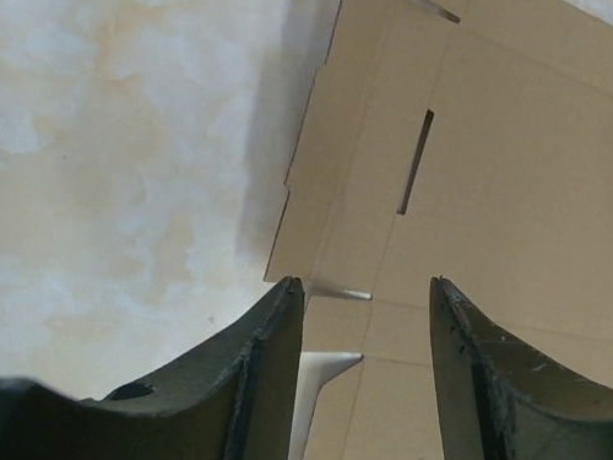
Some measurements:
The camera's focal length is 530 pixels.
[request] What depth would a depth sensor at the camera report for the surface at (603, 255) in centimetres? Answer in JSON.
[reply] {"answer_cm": 28.7}
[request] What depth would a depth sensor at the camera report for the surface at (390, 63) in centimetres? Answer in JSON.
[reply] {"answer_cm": 23.0}
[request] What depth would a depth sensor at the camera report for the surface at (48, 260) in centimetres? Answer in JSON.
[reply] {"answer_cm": 21.3}
